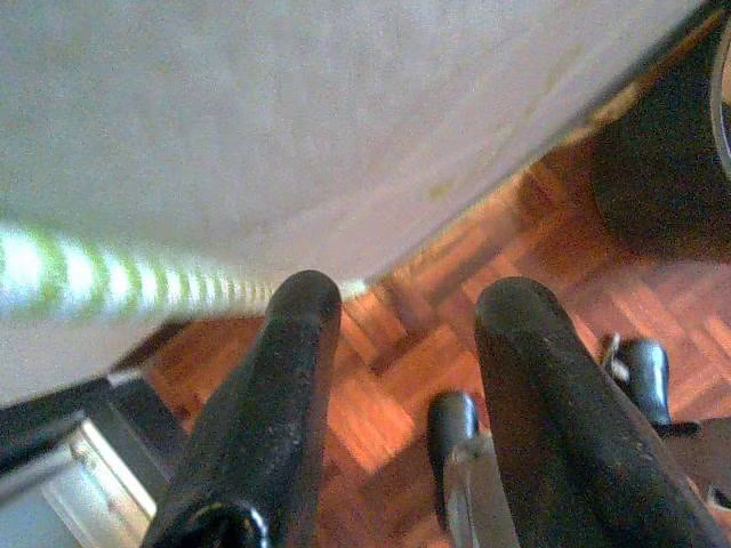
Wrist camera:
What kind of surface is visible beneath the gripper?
The surface is a reddish-brown wooden parquet floor.
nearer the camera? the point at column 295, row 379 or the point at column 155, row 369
the point at column 295, row 379
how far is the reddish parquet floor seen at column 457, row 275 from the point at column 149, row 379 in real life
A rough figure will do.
50 cm
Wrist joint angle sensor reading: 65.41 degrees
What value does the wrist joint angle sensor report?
65.41 degrees
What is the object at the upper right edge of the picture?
It is a dark, rounded container that resembles a bin.
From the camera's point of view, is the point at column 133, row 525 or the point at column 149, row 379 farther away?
the point at column 149, row 379
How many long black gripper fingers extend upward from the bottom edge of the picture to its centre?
Two fingers
